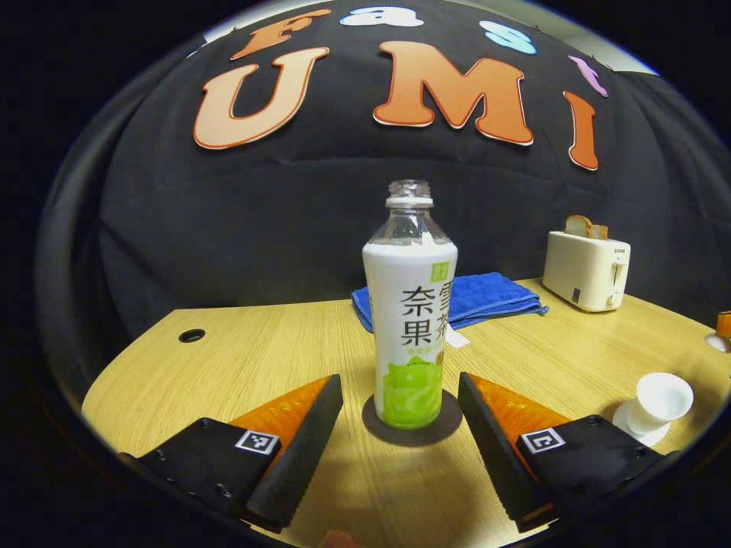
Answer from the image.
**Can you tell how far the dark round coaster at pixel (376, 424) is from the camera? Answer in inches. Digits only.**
7.0

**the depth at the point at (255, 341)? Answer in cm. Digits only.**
35.0

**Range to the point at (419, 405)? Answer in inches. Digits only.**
5.9

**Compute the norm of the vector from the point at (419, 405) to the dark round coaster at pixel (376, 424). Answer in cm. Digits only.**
5.9

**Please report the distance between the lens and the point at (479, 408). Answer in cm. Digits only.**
9.4

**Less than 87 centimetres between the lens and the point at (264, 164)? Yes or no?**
Yes.

